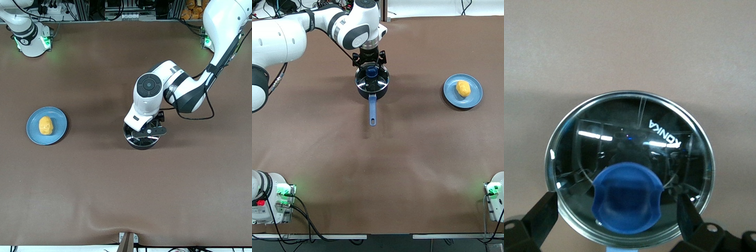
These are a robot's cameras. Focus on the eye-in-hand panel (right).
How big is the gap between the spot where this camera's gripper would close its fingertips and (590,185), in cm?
7.2

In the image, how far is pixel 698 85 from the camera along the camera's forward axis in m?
0.267

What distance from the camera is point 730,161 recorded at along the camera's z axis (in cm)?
28.2

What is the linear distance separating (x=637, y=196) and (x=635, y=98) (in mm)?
95

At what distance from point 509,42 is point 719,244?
31.3 centimetres

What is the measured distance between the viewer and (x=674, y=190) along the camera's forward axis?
0.231 metres

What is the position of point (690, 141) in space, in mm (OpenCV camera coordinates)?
(62, 16, 207)

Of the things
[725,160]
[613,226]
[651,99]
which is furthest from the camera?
[725,160]

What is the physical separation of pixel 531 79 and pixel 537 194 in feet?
0.549

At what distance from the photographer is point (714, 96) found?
0.268 meters

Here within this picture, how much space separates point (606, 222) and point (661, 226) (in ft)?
0.303

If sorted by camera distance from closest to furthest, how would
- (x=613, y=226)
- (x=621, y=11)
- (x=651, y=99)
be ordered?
(x=613, y=226) < (x=651, y=99) < (x=621, y=11)

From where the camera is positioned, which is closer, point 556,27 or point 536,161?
point 556,27

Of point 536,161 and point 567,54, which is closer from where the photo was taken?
point 567,54

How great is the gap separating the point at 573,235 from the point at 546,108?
0.659 feet

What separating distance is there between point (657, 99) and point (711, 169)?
0.088 m

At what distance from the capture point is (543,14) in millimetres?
259

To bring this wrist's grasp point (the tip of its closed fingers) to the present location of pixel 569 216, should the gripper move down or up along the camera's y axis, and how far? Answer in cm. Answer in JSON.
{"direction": "down", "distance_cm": 3.3}

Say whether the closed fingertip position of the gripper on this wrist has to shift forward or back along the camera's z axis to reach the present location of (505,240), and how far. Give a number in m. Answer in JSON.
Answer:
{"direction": "back", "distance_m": 0.072}

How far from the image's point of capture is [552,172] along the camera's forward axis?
20.9 centimetres

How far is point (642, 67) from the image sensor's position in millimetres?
266

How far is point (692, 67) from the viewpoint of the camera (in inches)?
10.36

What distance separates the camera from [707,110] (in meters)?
0.272

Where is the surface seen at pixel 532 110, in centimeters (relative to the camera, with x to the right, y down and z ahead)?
(-13.5, -2.2, 28.2)

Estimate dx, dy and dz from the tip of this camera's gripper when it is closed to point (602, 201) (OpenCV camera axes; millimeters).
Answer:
(-12, -4, -4)

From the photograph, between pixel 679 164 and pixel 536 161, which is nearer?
pixel 679 164

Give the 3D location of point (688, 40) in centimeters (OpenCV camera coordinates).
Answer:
(7.4, -10.9, 25.8)
